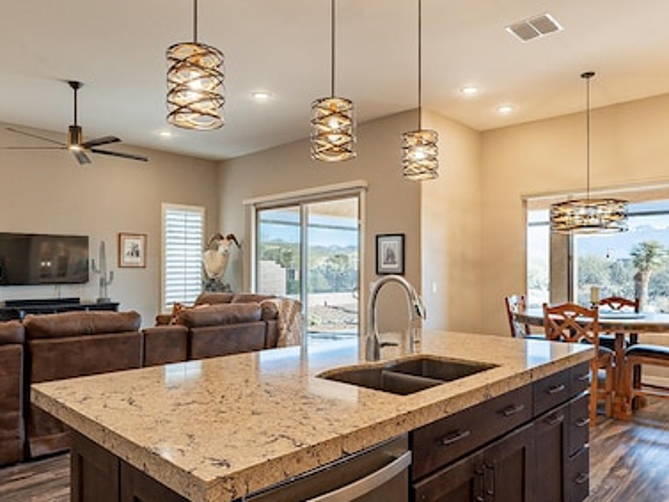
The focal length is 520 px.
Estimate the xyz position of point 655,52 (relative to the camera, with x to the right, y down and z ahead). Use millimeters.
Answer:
(2748, -1696, 4616)

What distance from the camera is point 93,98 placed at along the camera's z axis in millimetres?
5747

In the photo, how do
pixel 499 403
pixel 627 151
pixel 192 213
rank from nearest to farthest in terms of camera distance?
1. pixel 499 403
2. pixel 627 151
3. pixel 192 213

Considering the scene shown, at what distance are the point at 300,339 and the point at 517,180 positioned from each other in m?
3.39

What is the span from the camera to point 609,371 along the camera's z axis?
4.70 metres

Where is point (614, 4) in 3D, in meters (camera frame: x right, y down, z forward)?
(1.97, -1.73, 3.79)

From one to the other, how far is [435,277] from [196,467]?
5361mm

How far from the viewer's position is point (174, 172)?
27.3ft

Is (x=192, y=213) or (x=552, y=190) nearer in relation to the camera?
(x=552, y=190)

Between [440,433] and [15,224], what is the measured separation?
673 centimetres

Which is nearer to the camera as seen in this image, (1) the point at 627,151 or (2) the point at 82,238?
(1) the point at 627,151

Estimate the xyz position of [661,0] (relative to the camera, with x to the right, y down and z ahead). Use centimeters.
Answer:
(226, -173, 375)

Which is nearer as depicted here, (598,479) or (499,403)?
(499,403)

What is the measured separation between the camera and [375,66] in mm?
4866

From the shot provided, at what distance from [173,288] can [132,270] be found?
72 centimetres

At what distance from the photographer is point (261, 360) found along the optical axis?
2286 mm

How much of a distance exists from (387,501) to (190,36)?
3.90 metres

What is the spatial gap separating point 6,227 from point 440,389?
6632 millimetres

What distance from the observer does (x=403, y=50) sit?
4527mm

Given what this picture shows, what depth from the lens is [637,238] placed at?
19.5 feet

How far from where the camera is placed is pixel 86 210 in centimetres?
729

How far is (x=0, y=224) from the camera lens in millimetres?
6525

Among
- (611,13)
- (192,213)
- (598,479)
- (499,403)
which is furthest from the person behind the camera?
(192,213)
